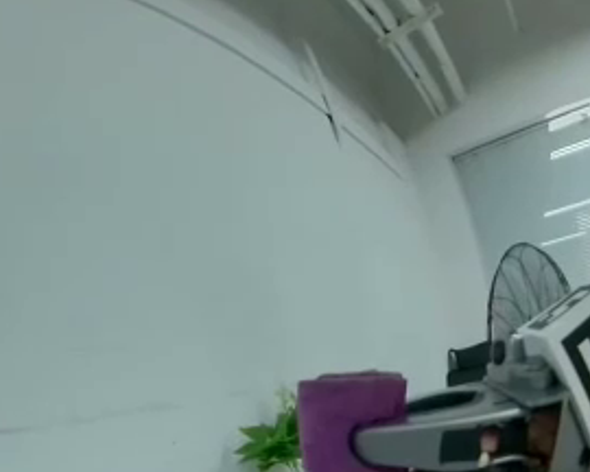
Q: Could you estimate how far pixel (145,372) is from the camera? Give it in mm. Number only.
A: 458
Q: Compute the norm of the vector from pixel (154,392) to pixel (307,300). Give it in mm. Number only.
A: 528
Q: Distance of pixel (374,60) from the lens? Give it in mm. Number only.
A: 2721
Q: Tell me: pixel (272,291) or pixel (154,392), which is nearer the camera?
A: pixel (154,392)
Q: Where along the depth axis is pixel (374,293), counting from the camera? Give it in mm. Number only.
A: 1308
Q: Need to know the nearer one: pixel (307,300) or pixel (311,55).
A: pixel (307,300)
